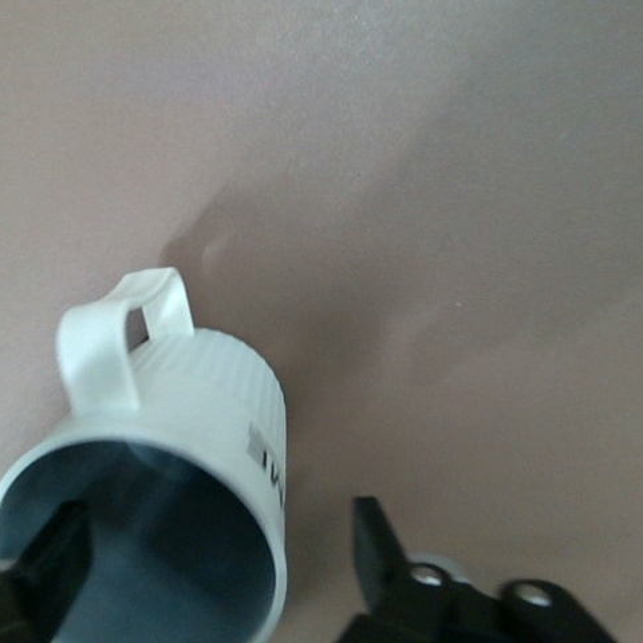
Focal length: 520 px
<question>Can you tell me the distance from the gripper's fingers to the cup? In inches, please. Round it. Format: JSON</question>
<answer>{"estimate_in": 2}</answer>
